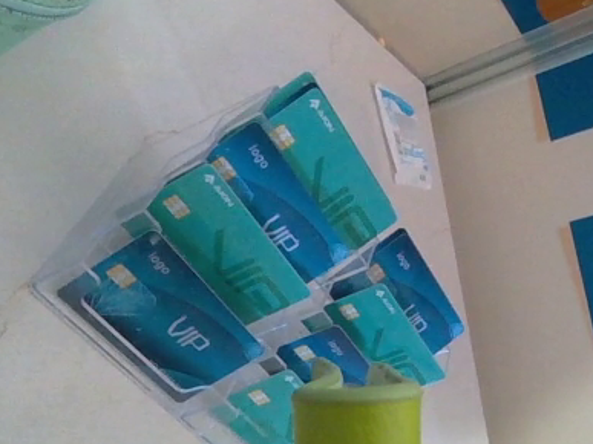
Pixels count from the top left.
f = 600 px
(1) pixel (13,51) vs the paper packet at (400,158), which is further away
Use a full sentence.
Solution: Of pixel (13,51) and the paper packet at (400,158), the one farther from the camera is the paper packet at (400,158).
